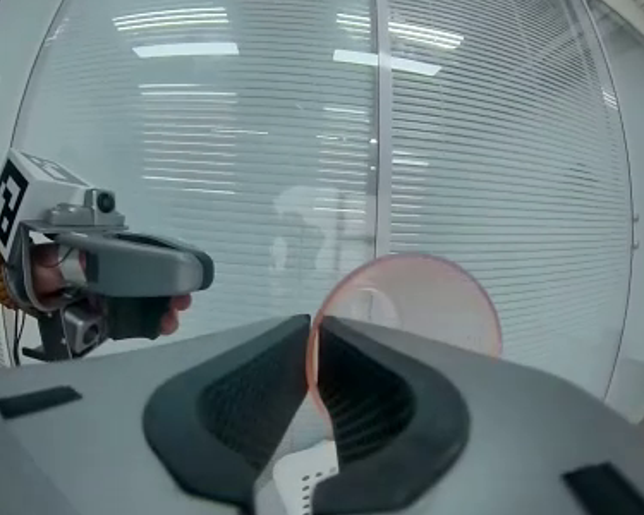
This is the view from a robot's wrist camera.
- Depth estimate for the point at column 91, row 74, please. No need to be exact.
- ~18 inches.
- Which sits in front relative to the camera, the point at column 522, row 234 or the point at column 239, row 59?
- The point at column 239, row 59.
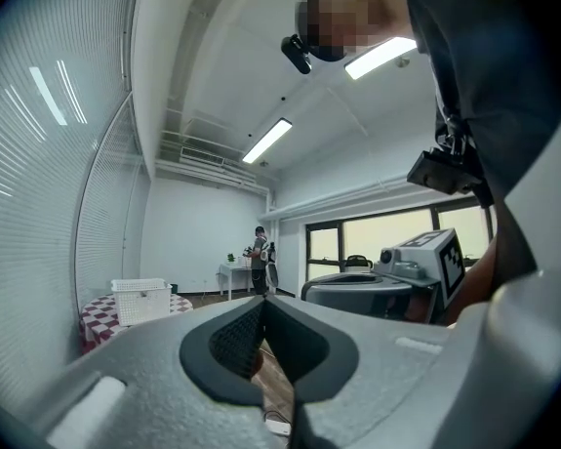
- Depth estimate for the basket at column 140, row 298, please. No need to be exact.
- ~22 inches.
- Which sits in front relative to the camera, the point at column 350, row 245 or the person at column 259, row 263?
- The person at column 259, row 263.
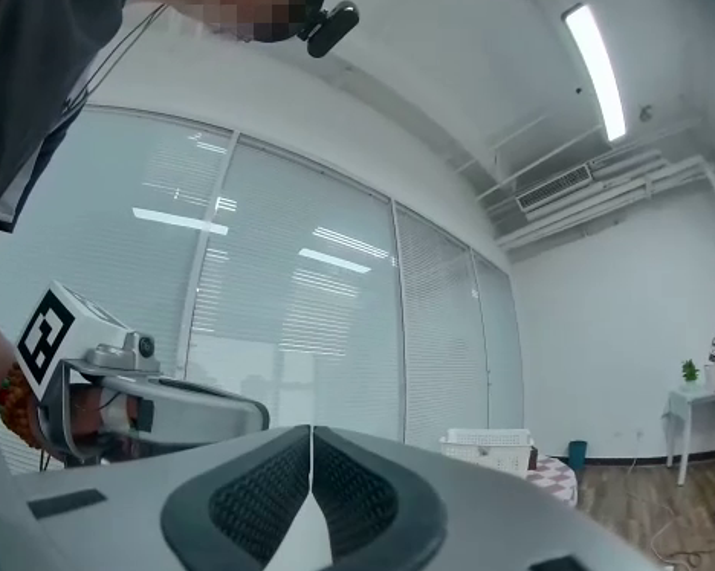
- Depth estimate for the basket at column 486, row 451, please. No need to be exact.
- ~27 inches.
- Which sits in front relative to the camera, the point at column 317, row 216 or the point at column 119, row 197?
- The point at column 119, row 197.
